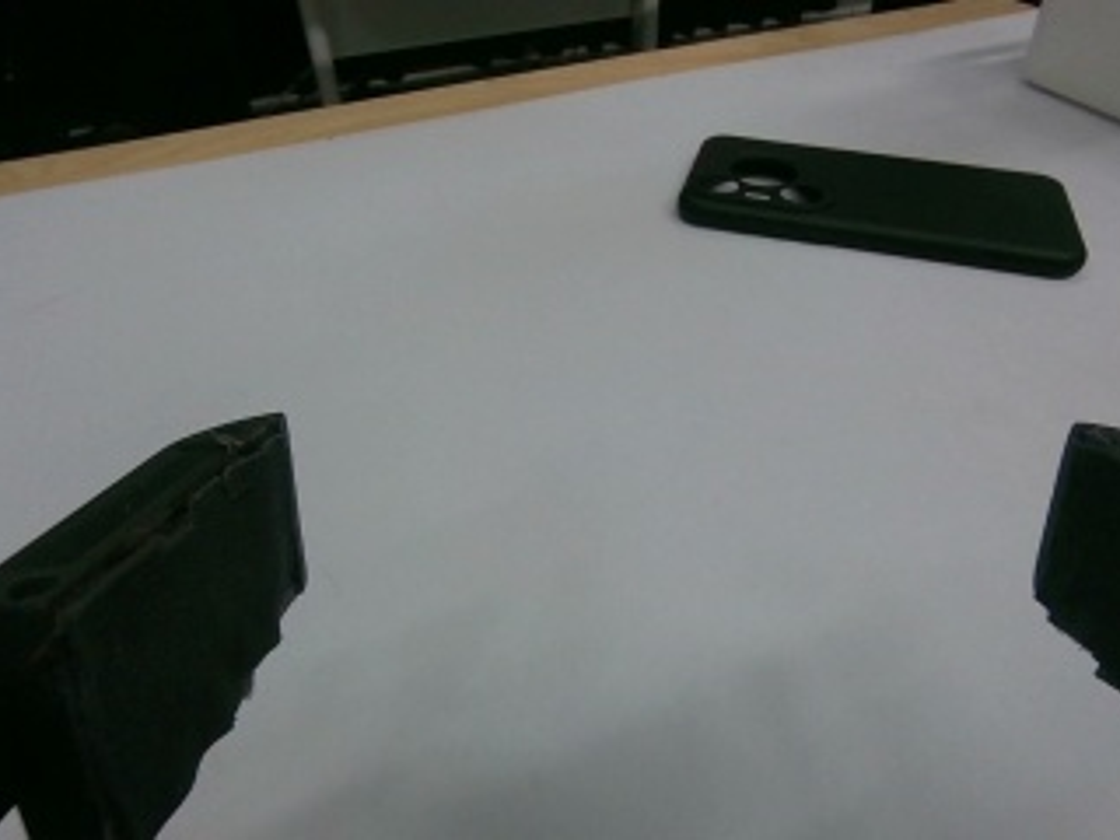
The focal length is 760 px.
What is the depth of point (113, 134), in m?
1.73
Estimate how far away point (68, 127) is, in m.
1.76
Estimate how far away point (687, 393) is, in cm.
24.7
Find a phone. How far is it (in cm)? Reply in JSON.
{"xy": [880, 204], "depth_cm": 32.0}
